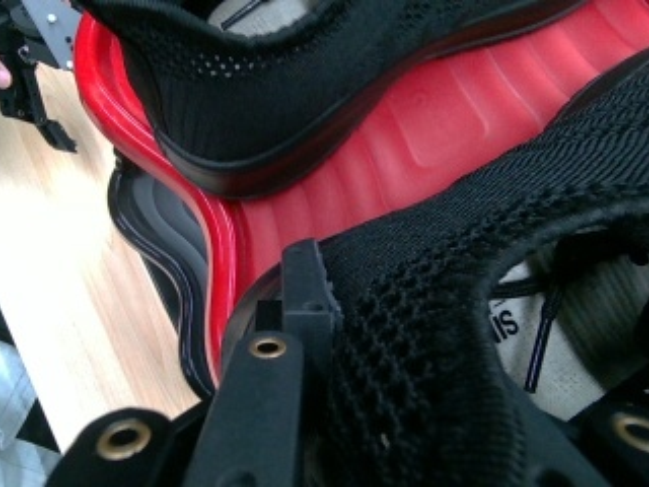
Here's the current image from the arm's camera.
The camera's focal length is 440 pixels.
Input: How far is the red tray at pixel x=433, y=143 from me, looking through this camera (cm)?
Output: 22.0
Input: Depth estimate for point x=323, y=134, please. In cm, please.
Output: 19.0
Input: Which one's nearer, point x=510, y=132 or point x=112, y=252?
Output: point x=510, y=132
